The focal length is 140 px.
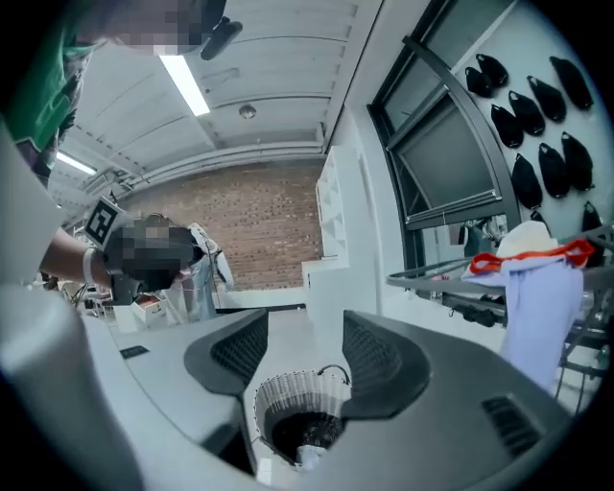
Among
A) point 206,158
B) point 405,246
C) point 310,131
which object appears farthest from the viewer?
point 310,131

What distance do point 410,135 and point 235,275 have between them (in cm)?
286.3

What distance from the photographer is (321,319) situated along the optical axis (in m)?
1.138

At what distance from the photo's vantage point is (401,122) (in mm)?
1150

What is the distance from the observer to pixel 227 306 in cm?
209.6

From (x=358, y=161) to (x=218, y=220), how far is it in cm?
224.2

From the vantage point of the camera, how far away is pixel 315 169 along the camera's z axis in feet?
7.983

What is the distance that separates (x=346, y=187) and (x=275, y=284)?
69.84 inches

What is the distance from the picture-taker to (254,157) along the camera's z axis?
2162 millimetres

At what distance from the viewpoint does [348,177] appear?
1250 mm

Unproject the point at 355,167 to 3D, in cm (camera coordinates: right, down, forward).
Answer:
(48.5, -69.2, 126.6)

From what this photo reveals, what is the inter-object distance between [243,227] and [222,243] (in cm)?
44.2

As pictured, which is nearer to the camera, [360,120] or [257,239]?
[360,120]

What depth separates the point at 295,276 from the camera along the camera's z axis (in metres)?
2.284

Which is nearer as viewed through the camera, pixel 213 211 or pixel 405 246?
pixel 405 246

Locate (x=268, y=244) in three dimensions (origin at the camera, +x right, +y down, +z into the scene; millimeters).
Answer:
(-587, 72, 2283)

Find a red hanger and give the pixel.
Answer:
(531, 256)

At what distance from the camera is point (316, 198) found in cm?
239.2

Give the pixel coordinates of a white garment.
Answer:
[537,308]

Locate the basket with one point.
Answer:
(295, 409)
